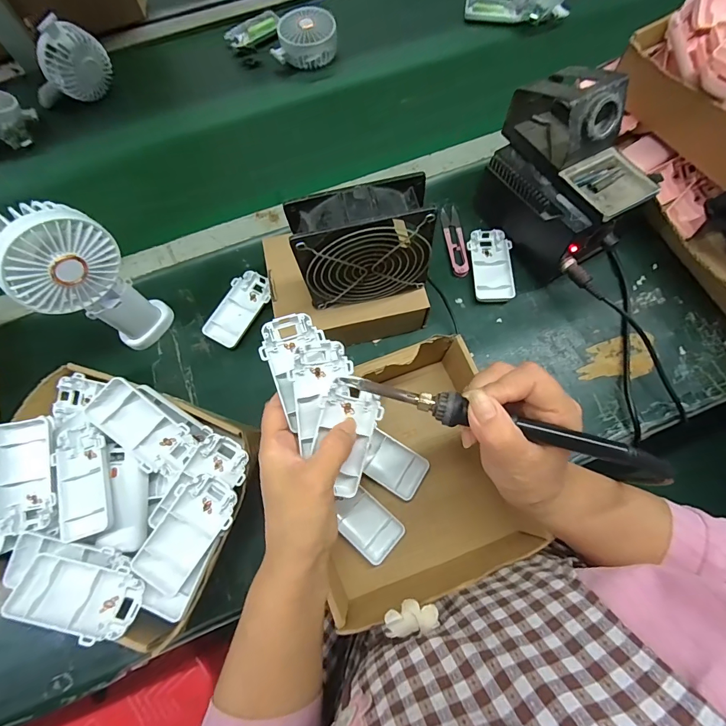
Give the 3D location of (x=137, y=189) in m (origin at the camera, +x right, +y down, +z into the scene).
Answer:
(-0.423, -0.325, 0.723)

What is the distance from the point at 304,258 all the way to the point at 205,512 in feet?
0.771

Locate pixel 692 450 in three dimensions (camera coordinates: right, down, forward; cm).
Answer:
(98.1, 26.2, 115.0)

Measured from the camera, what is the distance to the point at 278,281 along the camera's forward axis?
0.417 m

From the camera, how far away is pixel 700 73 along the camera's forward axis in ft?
1.356

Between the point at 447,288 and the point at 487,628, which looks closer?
the point at 487,628

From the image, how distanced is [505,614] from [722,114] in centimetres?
54.9

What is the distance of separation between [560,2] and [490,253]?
0.482 meters

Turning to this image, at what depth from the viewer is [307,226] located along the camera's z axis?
1.053 feet

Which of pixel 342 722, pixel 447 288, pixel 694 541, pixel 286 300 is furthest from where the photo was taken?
pixel 447 288

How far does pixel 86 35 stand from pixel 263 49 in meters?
0.245

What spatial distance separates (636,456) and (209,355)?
0.411 m

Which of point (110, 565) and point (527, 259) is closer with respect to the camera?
point (110, 565)

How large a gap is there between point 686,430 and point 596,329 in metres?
1.009

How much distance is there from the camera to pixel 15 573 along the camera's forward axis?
31.5cm

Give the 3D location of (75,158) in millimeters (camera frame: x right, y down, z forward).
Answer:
(-480, -341, 643)

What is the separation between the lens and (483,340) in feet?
1.466

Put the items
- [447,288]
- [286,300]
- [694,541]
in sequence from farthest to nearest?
[447,288]
[286,300]
[694,541]

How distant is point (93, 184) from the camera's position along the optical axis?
673mm

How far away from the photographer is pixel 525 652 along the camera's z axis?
0.758 ft

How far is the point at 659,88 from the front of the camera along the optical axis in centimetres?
45.4

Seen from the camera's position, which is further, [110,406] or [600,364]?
[600,364]

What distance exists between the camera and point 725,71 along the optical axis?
0.399m
